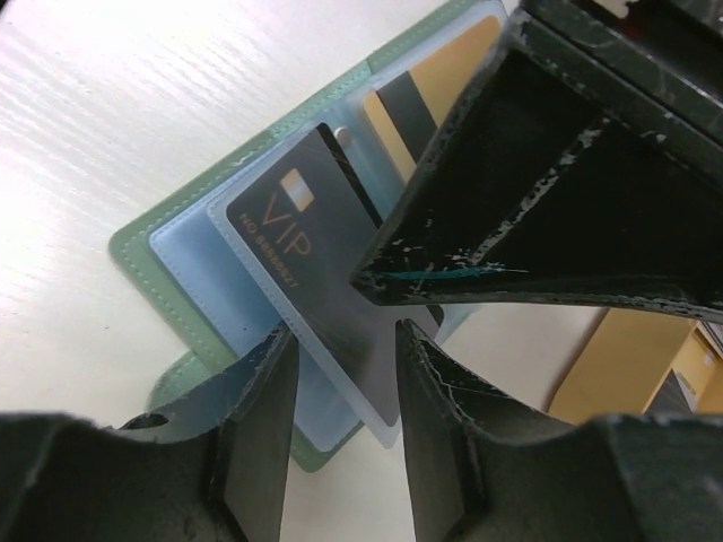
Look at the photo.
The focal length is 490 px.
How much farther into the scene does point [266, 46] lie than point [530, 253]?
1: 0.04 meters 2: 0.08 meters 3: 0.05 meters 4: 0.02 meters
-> 1: 0.04 meters
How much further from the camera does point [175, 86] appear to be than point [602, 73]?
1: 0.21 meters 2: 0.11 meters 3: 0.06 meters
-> 3: 0.06 meters
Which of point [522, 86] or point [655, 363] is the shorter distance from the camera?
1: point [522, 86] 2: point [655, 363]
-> 1: point [522, 86]
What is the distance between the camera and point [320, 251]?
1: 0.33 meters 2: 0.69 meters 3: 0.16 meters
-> 3: 0.16 meters
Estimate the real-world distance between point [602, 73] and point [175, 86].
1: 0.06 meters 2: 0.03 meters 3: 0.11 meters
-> 3: 0.11 meters
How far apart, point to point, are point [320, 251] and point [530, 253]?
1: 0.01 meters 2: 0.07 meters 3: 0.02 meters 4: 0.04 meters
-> 2: 0.07 meters
